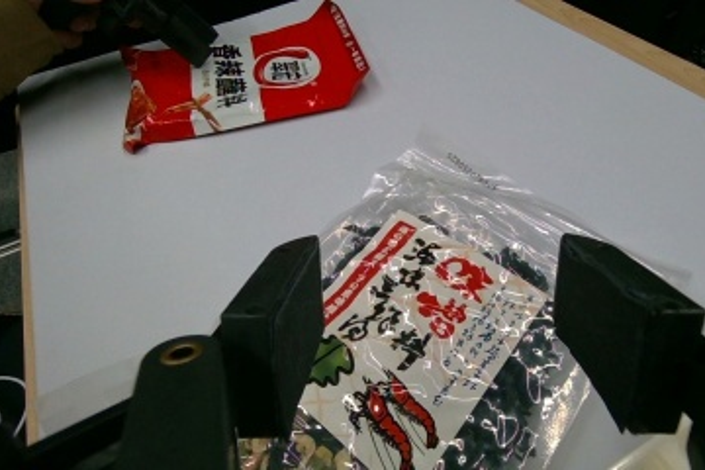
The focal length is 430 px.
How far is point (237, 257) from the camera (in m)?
0.273
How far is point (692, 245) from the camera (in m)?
0.264
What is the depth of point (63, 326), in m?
0.249
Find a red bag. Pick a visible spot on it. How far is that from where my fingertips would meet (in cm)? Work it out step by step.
Where the fingertips would meet: at (436, 259), depth ~ 11.2 cm
Red bag: at (286, 73), depth ~ 40.0 cm
Forward = object depth - fingertip depth = 40.0 - 11.2 = 28.8 cm
Right of the fingertips ~ -11.8 cm
Down from the fingertips ~ -15.9 cm
Total distance = sqrt(forward**2 + right**2 + down**2) = sqrt(28.8**2 + (-11.8)**2 + (-15.9)**2) = 34.9 cm
